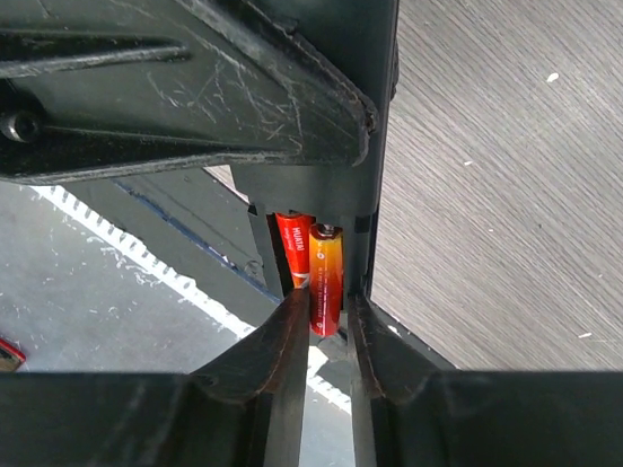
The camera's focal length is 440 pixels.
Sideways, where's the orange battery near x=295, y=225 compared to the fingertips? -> left by 0.8 cm
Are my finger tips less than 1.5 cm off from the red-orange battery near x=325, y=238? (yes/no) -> no
